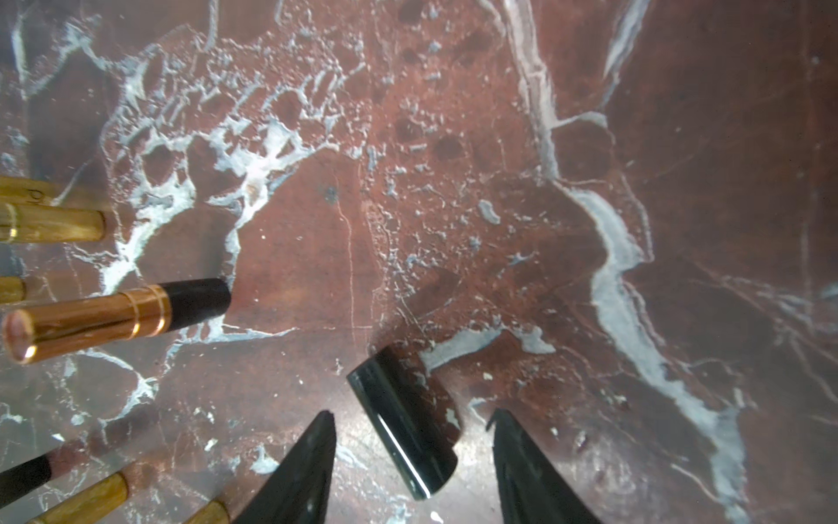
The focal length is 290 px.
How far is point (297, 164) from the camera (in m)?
0.134
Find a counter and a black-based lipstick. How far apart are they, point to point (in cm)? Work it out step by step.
Counter: pixel (453, 182), depth ≈ 11.3 cm
Black-based lipstick: pixel (113, 317), depth ≈ 10.6 cm
Offset in the image plane ≈ 13.2 cm
Depth offset = 11.3 − 10.6 = 0.7 cm
Total distance = √(offset in the image plane² + depth offset²) = √(13.2² + 0.7²) = 13.2 cm
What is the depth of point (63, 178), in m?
0.189
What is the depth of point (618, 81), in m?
0.095
